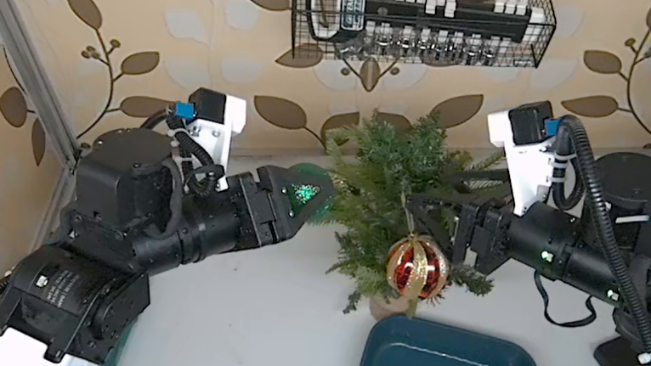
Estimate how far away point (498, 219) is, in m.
0.52
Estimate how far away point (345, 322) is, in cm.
96.8
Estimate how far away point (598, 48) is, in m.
1.09
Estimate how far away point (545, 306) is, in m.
0.57
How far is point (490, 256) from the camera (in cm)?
54.3
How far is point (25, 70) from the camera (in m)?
1.10
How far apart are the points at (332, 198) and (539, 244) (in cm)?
18.8
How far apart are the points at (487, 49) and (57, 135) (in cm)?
82.3
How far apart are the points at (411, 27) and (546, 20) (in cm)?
18.1
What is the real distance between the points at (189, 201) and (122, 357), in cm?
52.1
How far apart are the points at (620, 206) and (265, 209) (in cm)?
27.6
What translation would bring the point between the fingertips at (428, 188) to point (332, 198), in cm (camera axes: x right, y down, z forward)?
-9.6, 1.1, -3.5
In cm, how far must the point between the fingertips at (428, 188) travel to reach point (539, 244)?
13.2
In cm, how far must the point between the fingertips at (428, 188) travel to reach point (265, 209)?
17.8
